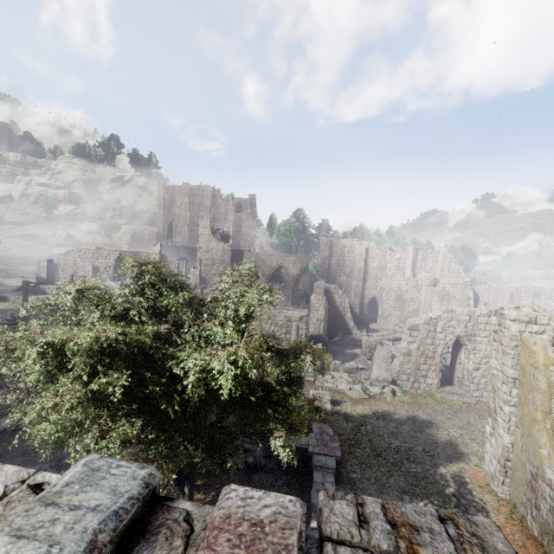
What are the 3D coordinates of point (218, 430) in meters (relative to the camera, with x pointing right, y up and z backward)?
(-1.73, -4.54, -8.19)

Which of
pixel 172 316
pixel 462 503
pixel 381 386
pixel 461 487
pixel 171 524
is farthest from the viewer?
pixel 381 386

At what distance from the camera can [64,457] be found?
1155 centimetres

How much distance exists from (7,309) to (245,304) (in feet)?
117

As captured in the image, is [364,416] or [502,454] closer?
[502,454]

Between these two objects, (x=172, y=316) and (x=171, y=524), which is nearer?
(x=171, y=524)

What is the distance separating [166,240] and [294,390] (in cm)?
5399

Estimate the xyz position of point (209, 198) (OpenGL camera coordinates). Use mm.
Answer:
(-14168, 16545, -58500)

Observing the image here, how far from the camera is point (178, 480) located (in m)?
9.18

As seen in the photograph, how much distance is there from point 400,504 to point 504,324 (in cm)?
1211

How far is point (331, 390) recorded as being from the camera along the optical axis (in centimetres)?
1961

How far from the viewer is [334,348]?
2773cm

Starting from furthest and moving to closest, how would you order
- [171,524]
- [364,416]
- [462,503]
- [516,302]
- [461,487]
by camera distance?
[516,302] > [364,416] > [461,487] > [462,503] > [171,524]

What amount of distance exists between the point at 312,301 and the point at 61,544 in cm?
2450

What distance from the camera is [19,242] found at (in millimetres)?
61031

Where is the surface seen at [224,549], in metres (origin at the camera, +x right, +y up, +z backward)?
(-0.30, -1.55, -1.58)

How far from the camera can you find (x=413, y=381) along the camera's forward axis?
66.0 feet

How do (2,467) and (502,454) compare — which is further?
(502,454)

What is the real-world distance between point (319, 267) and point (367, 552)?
3916cm

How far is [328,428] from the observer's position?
13578mm

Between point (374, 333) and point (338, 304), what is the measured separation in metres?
5.81

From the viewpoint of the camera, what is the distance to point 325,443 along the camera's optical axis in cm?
1167

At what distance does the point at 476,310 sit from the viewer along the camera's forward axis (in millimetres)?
19094
